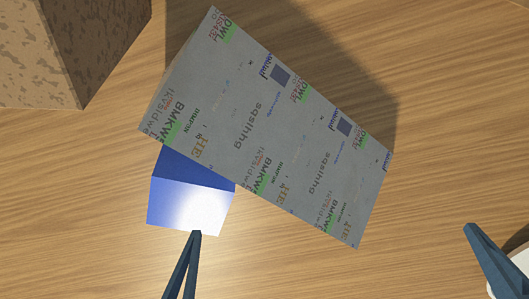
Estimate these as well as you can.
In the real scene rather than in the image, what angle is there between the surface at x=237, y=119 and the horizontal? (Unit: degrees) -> 49 degrees
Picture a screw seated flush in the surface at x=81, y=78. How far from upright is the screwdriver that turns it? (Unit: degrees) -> 90 degrees
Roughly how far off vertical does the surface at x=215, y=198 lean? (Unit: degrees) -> 90 degrees
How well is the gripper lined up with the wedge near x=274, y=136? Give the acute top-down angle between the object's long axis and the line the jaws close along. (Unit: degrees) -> 42 degrees
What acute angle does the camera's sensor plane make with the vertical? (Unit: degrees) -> 48 degrees
